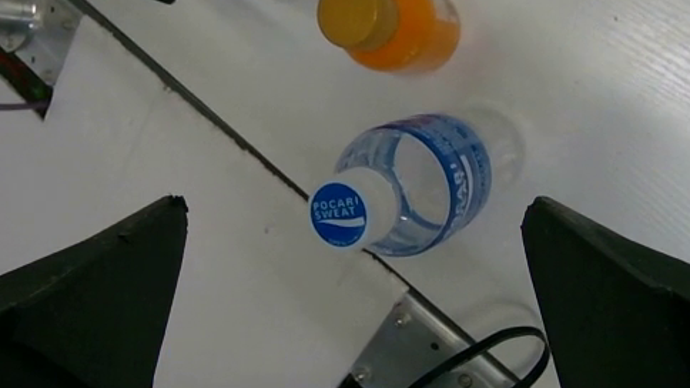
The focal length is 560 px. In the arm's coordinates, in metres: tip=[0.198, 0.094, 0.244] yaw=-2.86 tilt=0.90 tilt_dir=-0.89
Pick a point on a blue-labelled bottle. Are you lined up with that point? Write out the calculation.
Blue-labelled bottle: pixel (415, 179)
Spot straight below the gripper: (475, 160)
Gap right in the picture ≈ -0.017 m
Gap up in the picture ≈ -0.005 m
Picture right, in the arm's axes = (cos(yaw), sin(yaw)) = (cos(-2.86), sin(-2.86)) = (-0.961, -0.278)
Picture up, in the arm's axes = (-sin(yaw), cos(yaw)) = (0.278, -0.961)
Move = gap right * picture right + gap up * picture up = -0.017 * (-0.961, -0.278) + (-0.005) * (0.278, -0.961) = (0.015, 0.010) m
Goal = tip + move = (0.198, 0.094) + (0.015, 0.010) = (0.213, 0.104) m
Distance to move = sqrt(0.015^2 + 0.010^2) = 0.018 m
Lined up (within 0.02 m)? 0.018 < 0.02, so yes
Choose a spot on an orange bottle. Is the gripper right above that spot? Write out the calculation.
Orange bottle: pixel (392, 22)
Spot straight below the gripper: (475, 160)
Gap right in the picture ≈ -0.055 m
Gap up in the picture ≈ 0.071 m
Picture right, in the arm's axes = (cos(yaw), sin(yaw)) = (cos(-2.86), sin(-2.86)) = (-0.961, -0.278)
Picture up, in the arm's axes = (-sin(yaw), cos(yaw)) = (0.278, -0.961)
Move = gap right * picture right + gap up * picture up = -0.055 * (-0.961, -0.278) + 0.071 * (0.278, -0.961) = (0.073, -0.053) m
Goal = tip + move = (0.198, 0.094) + (0.073, -0.053) = (0.271, 0.041) m
Distance to move = sqrt(0.073^2 + (-0.053)^2) = 0.090 m
Lined up (within 0.02 m)? 0.090 >= 0.02, so no
